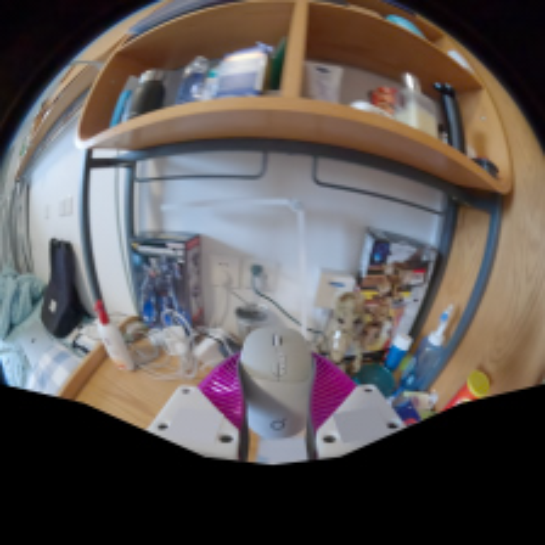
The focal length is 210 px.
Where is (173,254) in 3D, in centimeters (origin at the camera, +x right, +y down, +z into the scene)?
(-23.8, -4.2, 47.4)

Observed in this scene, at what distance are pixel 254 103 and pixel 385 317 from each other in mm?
526

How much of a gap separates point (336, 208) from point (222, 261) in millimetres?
319

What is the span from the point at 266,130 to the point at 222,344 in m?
0.432

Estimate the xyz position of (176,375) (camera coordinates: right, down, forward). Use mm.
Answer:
(-242, 261, 448)

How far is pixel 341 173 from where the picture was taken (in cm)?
43.3

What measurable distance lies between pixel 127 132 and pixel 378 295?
589 millimetres

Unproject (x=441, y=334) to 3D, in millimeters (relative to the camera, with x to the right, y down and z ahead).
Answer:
(395, 147, 361)

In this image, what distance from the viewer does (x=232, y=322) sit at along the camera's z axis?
2.036ft

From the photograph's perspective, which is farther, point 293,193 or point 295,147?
point 293,193

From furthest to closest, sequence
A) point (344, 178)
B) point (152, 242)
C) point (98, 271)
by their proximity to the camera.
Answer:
point (98, 271) > point (152, 242) > point (344, 178)

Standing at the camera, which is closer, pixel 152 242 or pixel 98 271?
pixel 152 242

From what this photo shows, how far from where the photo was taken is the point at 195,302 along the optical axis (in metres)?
0.563

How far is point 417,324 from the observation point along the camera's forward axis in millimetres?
508

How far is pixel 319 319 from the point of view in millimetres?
568

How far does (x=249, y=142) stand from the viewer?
0.316 m

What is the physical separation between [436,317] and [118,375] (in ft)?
2.875

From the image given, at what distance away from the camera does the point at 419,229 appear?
17.98 inches

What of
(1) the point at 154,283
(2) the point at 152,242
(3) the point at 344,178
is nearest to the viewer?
(3) the point at 344,178

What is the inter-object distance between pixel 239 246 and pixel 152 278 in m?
0.256

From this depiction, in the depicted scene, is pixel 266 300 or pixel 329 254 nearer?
pixel 329 254

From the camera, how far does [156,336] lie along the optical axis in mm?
537

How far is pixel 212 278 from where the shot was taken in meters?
0.566
